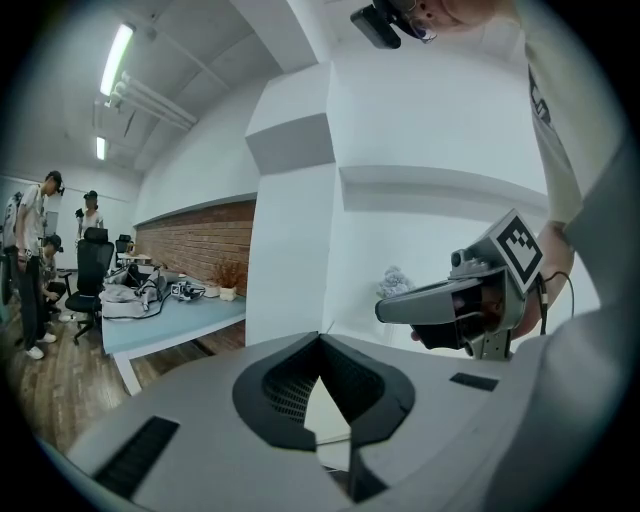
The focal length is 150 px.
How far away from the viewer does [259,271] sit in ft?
2.148

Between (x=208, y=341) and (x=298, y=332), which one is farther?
(x=208, y=341)

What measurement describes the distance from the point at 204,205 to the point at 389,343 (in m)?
1.500

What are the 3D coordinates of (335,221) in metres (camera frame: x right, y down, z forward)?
(0.056, -0.143, 0.578)

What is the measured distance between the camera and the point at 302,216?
58.8cm

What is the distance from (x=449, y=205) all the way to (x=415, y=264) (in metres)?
0.327

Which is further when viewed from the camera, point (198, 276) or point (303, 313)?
point (198, 276)

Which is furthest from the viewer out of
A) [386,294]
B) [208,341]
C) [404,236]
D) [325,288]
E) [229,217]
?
[208,341]

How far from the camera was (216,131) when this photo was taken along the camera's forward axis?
987 mm

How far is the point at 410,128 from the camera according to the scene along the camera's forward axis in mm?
470

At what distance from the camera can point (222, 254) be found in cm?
101.9

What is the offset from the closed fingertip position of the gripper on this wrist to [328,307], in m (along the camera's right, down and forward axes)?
(0.021, 0.145, 0.479)

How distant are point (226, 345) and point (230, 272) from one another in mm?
733

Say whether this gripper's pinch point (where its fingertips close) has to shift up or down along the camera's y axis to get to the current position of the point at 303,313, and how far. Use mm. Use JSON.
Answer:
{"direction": "down", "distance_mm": 165}

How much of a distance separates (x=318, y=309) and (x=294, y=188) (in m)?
0.505

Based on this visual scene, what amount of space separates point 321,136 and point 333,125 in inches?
2.91

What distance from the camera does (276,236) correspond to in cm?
62.8

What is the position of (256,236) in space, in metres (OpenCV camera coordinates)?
(-0.300, -0.101, 0.668)

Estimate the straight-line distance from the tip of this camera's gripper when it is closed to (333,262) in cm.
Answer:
48.6

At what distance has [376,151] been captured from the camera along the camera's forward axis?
521 millimetres

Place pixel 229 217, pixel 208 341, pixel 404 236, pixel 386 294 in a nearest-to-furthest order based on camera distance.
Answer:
pixel 386 294 < pixel 404 236 < pixel 229 217 < pixel 208 341

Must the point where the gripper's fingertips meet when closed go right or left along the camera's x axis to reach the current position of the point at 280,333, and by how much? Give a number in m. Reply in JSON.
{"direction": "left", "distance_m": 0.185}

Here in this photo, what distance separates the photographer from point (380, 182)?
65.2cm

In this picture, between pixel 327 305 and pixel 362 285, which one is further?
pixel 362 285

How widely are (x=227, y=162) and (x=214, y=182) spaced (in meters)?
0.173

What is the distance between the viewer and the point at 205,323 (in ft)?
1.747

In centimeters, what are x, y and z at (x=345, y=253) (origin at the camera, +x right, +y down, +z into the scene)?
(11.5, -2.2, 70.8)
